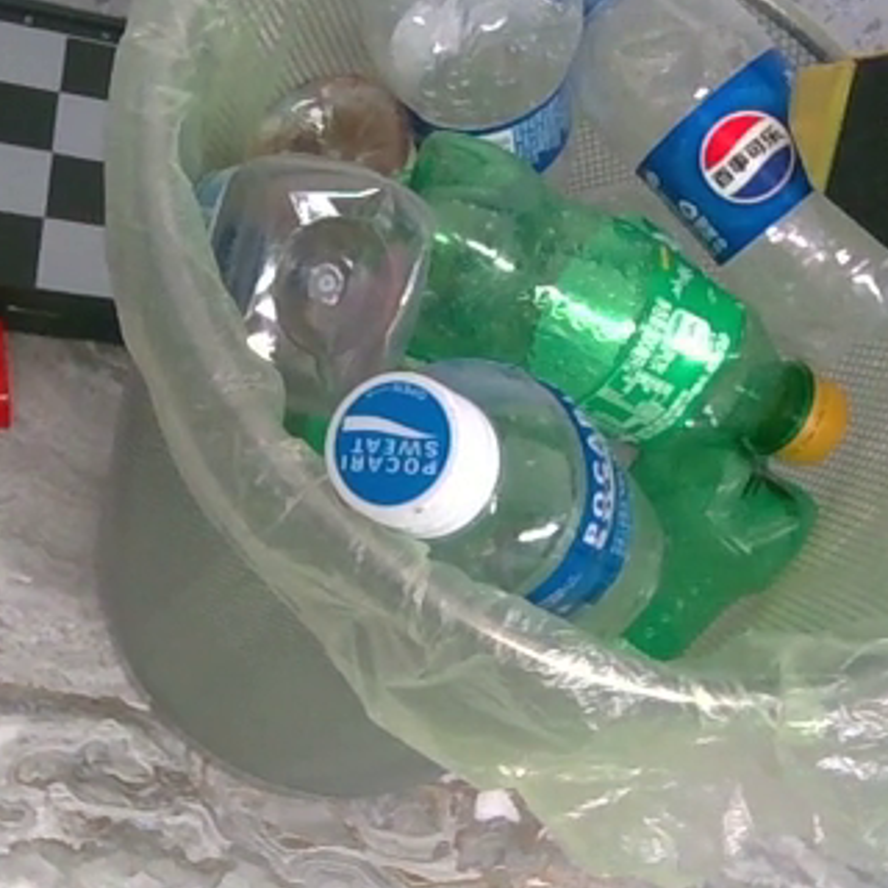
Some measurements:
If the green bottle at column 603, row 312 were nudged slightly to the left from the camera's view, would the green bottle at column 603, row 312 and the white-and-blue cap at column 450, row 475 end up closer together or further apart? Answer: closer together
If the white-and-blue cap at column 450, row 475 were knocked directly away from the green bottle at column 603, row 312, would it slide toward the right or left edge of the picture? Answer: left
